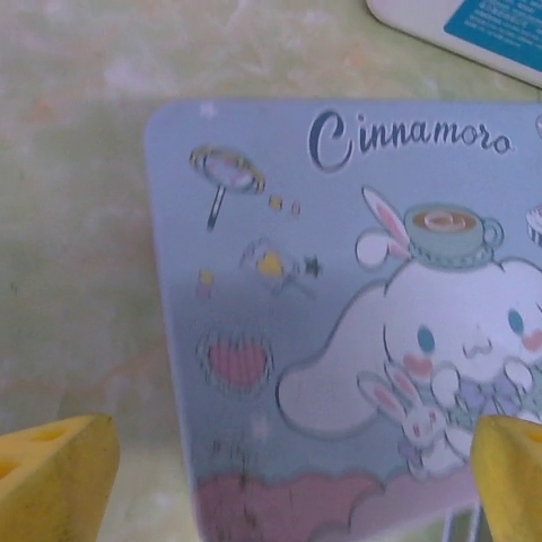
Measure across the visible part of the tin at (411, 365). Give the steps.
True size ≈ 13.0 cm
Edge pixels: (386, 100), (426, 518)
Size in the image = √((426 − 386)² + (518 − 100)²) = 420 px
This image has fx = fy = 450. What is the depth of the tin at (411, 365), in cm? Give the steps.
Distance = focal length × true size / size in the image = 450 × 13.0 / 420 = 13.9 cm
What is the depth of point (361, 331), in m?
0.127
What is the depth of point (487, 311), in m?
0.142
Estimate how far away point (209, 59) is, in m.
0.230
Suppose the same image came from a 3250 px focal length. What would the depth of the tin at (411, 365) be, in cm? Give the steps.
Distance = focal length × true size / size in the image = 3250 × 13.0 / 420 = 100.6 cm
